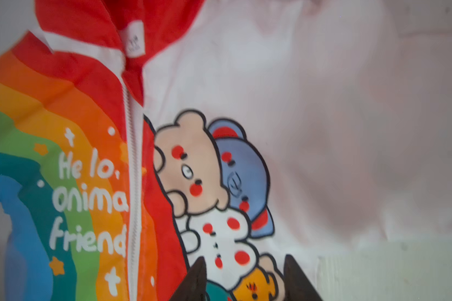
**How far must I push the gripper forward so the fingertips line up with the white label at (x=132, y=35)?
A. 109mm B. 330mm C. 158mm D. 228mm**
C.

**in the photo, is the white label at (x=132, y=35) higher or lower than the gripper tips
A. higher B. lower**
A.

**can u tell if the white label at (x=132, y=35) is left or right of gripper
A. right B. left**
B.

